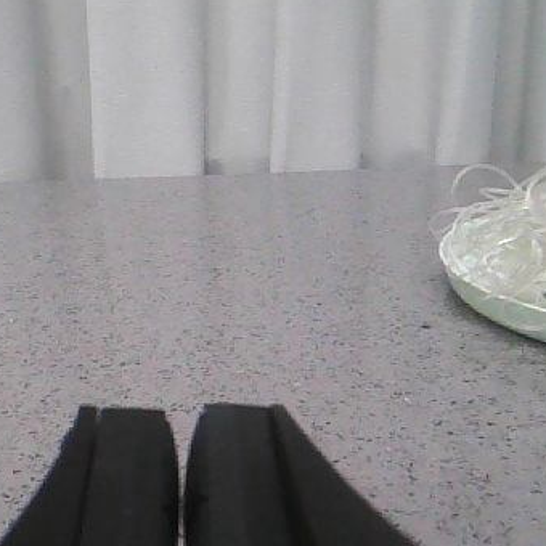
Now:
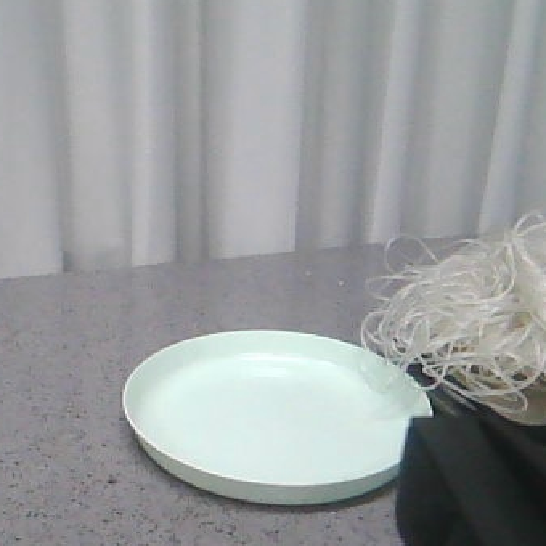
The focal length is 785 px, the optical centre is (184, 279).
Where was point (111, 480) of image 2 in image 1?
[425, 326]
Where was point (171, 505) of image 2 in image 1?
[500, 351]
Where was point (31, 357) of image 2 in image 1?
[328, 228]
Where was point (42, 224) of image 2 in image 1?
[341, 114]
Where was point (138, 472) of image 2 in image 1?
[457, 322]
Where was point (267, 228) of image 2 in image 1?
out of view
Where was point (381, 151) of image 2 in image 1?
out of view
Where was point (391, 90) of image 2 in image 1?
out of view
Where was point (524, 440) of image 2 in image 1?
on the gripper
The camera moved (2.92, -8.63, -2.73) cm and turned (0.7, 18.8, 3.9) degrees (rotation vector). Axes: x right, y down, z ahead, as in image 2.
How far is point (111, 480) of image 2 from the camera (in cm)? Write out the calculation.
Match in image 1: (425, 326)
Lens distortion: small
Without the rotation = (425, 326) rotated by (-0.7, -18.8, -3.9) degrees = (163, 326)
Disparity in y = 326 - 480 = -154 px
Pixels from centre = 326 - 279 = 47 px
Depth = (focal length * move down - pixels from centre * move ahead) / disparity = (785 * (-8.63) - 47 * (-2.73)) / (-154) = (-6774.55 - (-128.31)) / (-154) = -6646.24 / (-154) = 43.2 cm
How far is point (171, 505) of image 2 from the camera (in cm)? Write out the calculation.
Match in image 1: (500, 351)
Lens distortion: small
Without the rotation = (500, 351) rotated by (-0.7, -18.8, -3.9) degrees = (231, 344)
Disparity in y = 344 - 505 = -161 px
Pixels from centre = 344 - 279 = 65 px
Depth = (focal length * move down - pixels from centre * move ahead) / disparity = (785 * (-8.63) - 65 * (-2.73)) / (-161) = (-6774.55 - (-177.45)) / (-161) = -6597.1 / (-161) = 41.0 cm
